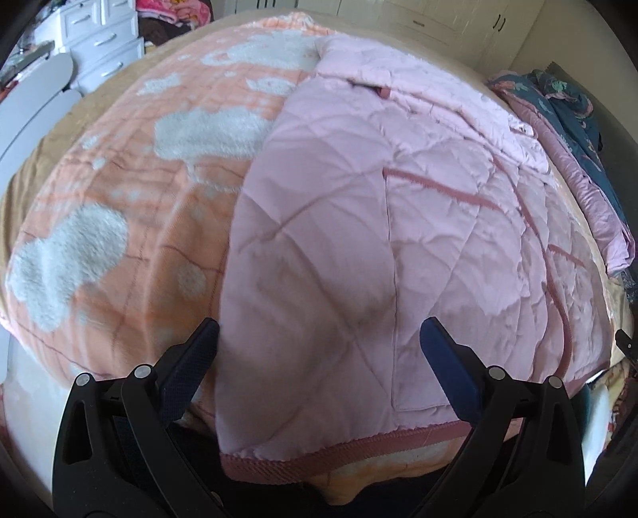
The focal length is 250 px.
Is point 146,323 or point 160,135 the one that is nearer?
point 146,323

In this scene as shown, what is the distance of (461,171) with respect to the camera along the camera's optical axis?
0.209m

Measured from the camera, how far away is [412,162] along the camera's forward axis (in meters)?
0.189

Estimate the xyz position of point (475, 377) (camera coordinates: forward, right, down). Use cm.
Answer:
(6.1, 5.2, 4.1)

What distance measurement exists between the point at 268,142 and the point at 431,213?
5.04 inches

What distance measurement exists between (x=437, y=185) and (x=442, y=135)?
4.84 inches

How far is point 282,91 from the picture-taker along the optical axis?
0.866ft

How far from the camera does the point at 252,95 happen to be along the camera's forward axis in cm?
24.1

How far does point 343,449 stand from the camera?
0.089 metres

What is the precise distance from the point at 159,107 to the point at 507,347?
39.8 cm

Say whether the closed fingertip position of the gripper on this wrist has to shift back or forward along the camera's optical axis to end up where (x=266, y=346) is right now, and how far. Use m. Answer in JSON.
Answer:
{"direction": "back", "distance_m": 0.036}

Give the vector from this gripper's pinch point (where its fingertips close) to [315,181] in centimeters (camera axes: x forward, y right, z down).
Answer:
(1.2, -0.2, -7.8)

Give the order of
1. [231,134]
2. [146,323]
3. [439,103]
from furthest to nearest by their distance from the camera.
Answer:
[439,103], [231,134], [146,323]

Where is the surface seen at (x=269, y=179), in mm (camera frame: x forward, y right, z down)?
(139, -29, -44)

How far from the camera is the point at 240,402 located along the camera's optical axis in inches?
3.30

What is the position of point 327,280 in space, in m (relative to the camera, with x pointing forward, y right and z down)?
(0.113, 0.004, 0.012)

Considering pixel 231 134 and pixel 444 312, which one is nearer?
pixel 444 312

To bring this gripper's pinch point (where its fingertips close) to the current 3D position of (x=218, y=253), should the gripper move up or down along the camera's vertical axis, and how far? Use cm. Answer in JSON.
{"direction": "up", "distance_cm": 3.5}

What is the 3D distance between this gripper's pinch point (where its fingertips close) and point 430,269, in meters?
0.072

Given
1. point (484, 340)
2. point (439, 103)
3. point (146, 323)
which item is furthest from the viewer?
point (439, 103)

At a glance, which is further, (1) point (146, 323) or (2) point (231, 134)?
(2) point (231, 134)

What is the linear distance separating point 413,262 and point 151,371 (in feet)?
0.454

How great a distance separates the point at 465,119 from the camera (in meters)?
0.262

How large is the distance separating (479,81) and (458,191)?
140.3 centimetres

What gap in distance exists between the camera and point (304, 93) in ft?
0.689

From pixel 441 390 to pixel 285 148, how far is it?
0.181 m

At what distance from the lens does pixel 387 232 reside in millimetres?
141
